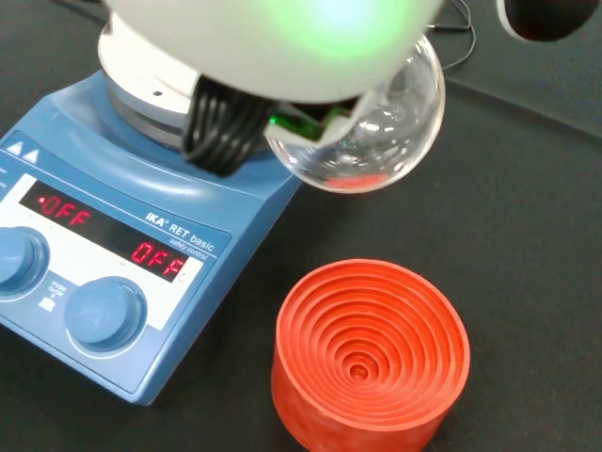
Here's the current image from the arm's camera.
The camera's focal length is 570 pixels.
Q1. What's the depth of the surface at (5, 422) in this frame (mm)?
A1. 286

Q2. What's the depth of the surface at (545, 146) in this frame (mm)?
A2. 463

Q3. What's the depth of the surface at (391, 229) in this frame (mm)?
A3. 391

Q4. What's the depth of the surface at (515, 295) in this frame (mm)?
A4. 363

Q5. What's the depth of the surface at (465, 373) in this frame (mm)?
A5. 271

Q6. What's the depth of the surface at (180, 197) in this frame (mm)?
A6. 314

